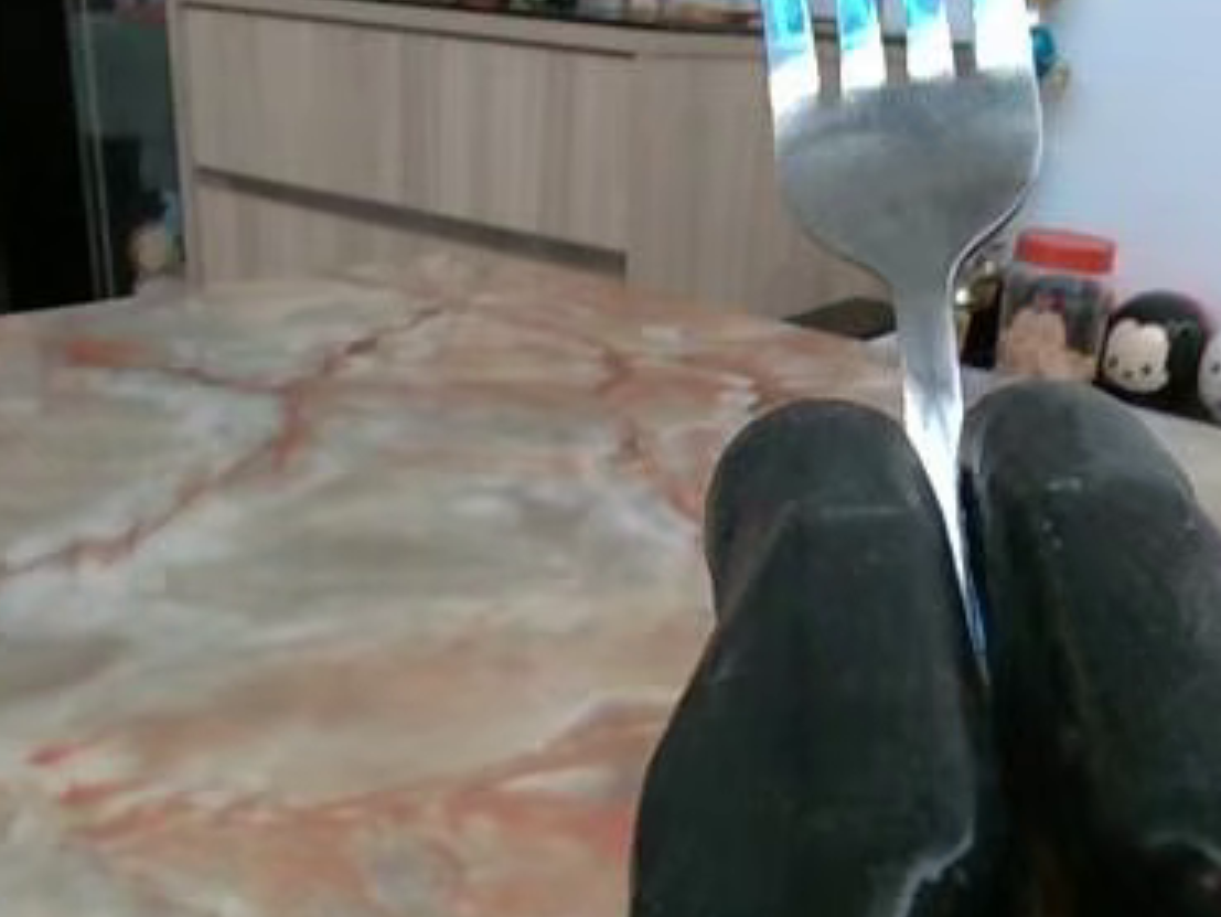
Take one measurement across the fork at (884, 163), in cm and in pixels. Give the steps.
Real size ≈ 2.1 cm
Opposite edges: (777, 175), (1041, 147)
Size in the image = √((1041 − 777)² + (175 − 147)²) = 265 px
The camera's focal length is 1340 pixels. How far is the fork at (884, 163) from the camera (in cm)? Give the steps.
Depth = focal length × real size ÷ size in the image = 1340 × 2.1 ÷ 265 = 10.6 cm
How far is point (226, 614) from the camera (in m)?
0.42
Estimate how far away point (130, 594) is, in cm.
43.2
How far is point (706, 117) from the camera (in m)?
1.07
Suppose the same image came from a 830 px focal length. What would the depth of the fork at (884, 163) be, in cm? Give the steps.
Depth = focal length × real size ÷ size in the image = 830 × 2.1 ÷ 265 = 6.6 cm
